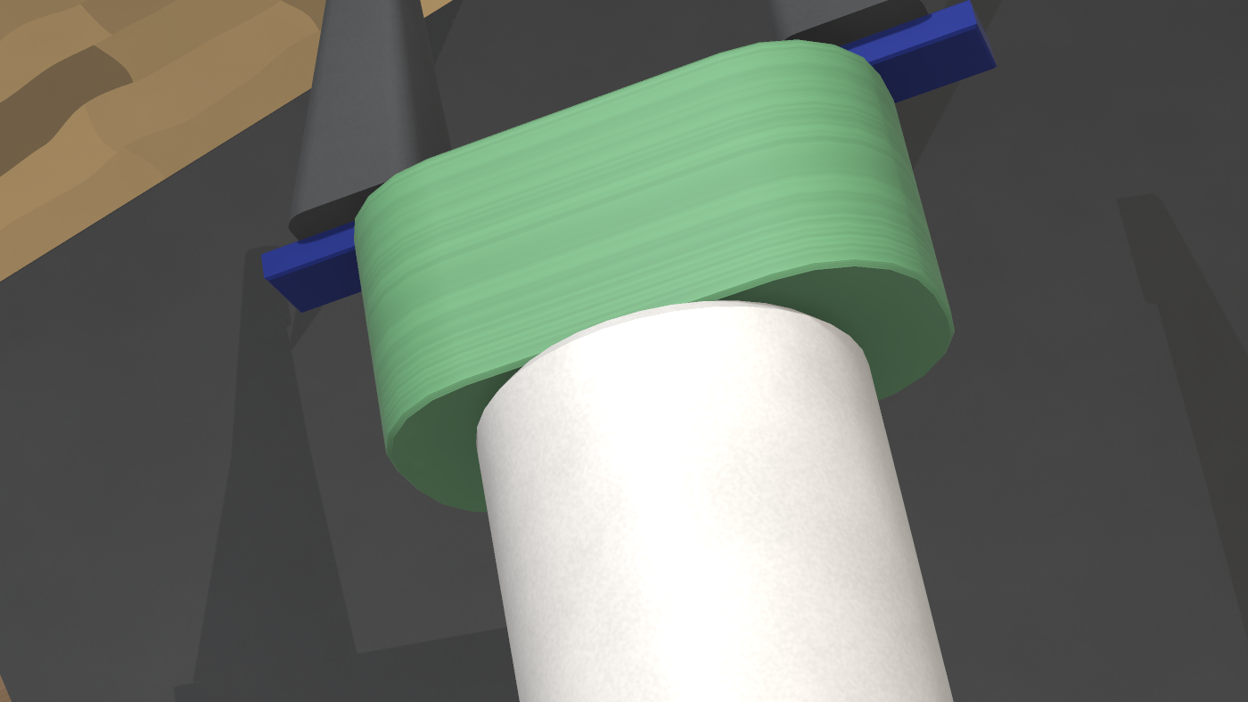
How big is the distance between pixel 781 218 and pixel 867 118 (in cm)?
2.8

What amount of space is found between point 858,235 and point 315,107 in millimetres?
115

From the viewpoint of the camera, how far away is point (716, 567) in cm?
42.4

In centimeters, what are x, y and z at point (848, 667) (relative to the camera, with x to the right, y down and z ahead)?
(3.3, 4.7, 42.0)

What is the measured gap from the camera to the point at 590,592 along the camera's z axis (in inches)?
16.95

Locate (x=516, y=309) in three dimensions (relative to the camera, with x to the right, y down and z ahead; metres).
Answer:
(-0.018, -0.007, 0.463)

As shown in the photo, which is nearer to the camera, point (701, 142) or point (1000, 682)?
point (701, 142)

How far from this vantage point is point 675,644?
0.420 metres

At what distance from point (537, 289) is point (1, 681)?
186 mm

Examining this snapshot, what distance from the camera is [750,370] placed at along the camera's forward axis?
0.443m

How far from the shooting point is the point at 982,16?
31.73 inches

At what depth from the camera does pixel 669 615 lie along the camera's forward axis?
422 mm

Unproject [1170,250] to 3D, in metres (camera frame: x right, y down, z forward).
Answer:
(0.146, -0.027, 0.756)

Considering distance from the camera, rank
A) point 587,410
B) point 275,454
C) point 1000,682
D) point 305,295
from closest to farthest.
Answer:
point 587,410, point 305,295, point 1000,682, point 275,454

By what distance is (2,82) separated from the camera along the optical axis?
187.0cm

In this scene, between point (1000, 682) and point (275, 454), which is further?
point (275, 454)

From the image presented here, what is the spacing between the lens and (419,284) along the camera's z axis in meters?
0.473

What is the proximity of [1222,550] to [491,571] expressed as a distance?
0.181 meters

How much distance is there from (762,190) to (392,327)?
2.66 inches

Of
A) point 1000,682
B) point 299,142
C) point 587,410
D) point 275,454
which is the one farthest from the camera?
point 299,142

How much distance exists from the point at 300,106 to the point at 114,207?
1040mm

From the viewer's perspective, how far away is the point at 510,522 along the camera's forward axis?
1.478 feet
